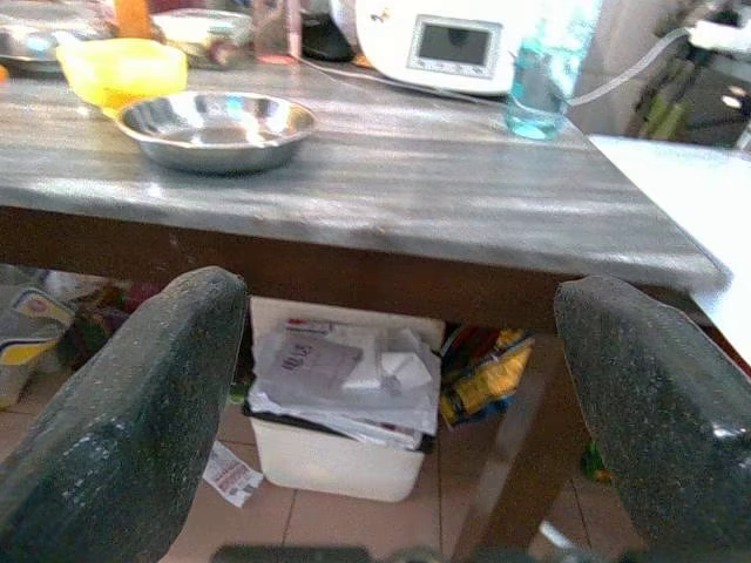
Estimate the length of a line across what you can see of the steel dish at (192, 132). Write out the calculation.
Real size ≈ 13.4 cm
Endpoints: (123, 132), (311, 132)
Apparent size = 311 − 123 = 188 px
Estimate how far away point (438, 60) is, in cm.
62.2
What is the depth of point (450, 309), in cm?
35.2
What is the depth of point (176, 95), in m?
0.42
